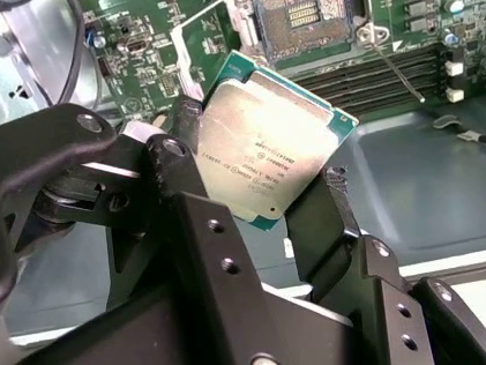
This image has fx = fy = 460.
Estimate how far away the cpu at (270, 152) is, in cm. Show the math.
Physical span ~ 4.2 cm
Opposite edges: (203, 113), (314, 178)
Apparent span = sqrt((314 - 203)**2 + (178 - 113)**2) = 129 px
Depth = focal length * physical span / apparent span = 460 * 4.2 / 129 = 15.0 cm
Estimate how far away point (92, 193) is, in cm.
10.6
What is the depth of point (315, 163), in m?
0.15
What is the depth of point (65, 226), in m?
0.10
